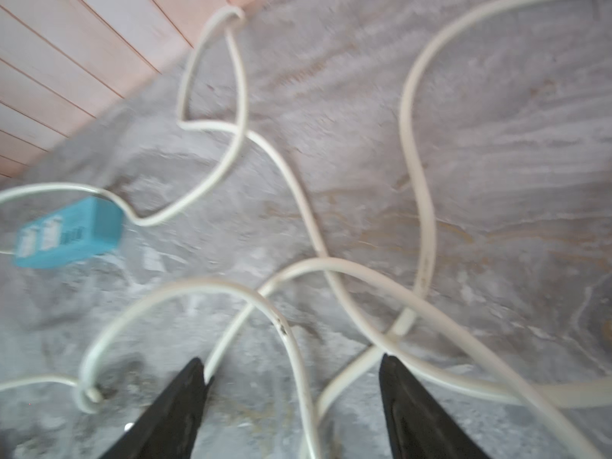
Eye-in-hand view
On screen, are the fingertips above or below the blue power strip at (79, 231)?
Below
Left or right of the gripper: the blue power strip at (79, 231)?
Left
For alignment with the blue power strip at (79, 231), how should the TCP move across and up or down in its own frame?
23.2 cm to the left, 3.9 cm down
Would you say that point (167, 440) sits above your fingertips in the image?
No
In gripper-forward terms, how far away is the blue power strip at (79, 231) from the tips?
17.8 cm
